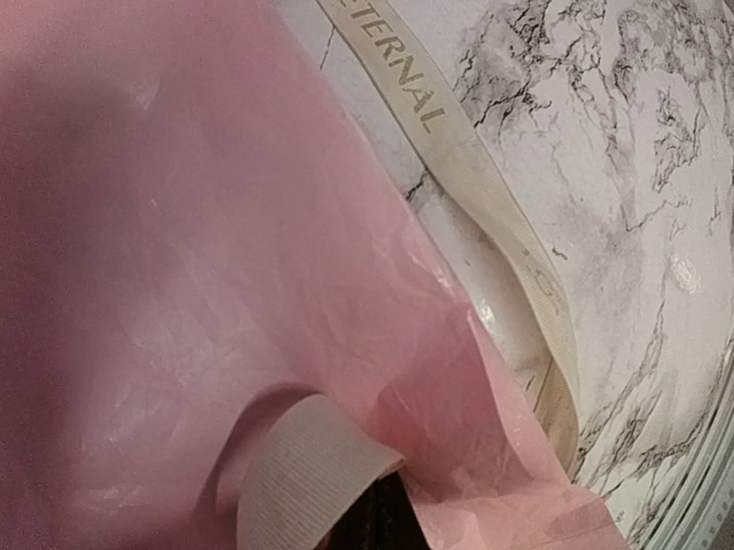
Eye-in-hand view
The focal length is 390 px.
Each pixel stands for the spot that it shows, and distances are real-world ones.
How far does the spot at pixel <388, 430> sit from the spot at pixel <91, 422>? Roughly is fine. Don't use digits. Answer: Eighty millimetres
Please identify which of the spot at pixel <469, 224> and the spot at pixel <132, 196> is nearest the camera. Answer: The spot at pixel <132, 196>
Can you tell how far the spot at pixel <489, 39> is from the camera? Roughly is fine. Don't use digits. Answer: One hundred twenty-two millimetres
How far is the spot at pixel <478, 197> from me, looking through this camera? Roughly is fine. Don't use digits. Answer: One hundred seventeen millimetres
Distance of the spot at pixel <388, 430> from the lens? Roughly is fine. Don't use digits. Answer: Ninety-four millimetres
